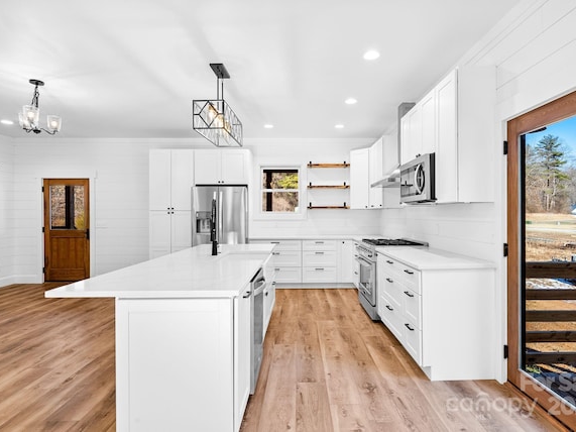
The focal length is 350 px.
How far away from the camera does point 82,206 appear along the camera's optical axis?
21.9ft

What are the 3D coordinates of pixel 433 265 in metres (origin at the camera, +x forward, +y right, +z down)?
(2.55, 1.08, 0.37)

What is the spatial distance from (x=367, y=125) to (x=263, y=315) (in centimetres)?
375

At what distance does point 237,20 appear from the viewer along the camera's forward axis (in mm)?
2589

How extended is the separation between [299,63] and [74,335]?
3563 mm

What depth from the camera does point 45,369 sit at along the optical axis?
113 inches

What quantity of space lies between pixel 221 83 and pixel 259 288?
238 centimetres

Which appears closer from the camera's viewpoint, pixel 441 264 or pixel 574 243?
pixel 574 243

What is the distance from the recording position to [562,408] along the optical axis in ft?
6.53

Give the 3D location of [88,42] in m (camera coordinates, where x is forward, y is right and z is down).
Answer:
(2.96, -1.66, -1.44)

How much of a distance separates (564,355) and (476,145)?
1501 millimetres

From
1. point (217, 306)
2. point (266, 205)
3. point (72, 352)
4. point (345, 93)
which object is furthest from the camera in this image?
point (266, 205)

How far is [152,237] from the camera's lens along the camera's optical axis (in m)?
5.96

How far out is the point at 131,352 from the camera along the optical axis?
177 centimetres

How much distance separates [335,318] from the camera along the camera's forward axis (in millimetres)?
4226

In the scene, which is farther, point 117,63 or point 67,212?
point 67,212

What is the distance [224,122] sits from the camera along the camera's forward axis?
3.18 metres

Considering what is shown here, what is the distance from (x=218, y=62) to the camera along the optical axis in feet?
10.8

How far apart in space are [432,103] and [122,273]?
2.77 m

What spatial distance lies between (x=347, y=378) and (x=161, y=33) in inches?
120

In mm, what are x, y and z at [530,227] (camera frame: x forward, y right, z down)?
(2295, 1643, 79)

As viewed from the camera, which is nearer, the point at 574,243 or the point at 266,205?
the point at 574,243

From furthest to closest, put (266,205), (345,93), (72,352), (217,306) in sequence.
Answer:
1. (266,205)
2. (345,93)
3. (72,352)
4. (217,306)
